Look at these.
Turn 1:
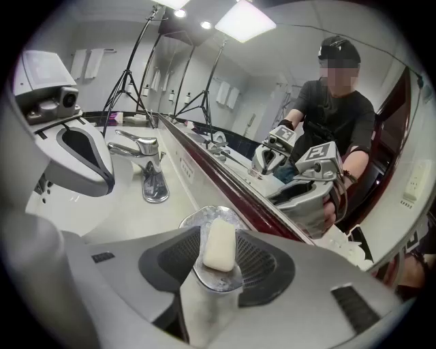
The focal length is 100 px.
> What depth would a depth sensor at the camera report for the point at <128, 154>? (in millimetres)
230 mm
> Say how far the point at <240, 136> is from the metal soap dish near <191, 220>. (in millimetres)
1956 mm
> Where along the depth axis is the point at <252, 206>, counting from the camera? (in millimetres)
126 mm
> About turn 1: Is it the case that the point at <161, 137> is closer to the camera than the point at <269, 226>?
no
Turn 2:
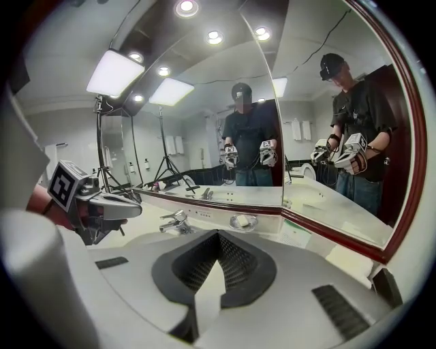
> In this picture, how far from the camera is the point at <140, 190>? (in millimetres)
886 mm
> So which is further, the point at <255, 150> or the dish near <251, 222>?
the point at <255, 150>
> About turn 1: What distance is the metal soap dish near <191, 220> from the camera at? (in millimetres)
124 mm
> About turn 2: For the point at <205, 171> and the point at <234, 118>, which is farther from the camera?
the point at <205, 171>
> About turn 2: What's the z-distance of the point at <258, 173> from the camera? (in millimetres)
985 mm
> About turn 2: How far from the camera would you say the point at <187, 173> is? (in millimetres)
2236 mm
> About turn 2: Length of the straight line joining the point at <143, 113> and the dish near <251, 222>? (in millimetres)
2077 mm
